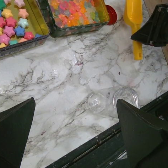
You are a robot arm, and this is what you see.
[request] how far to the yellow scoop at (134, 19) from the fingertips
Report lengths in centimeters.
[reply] 39.9
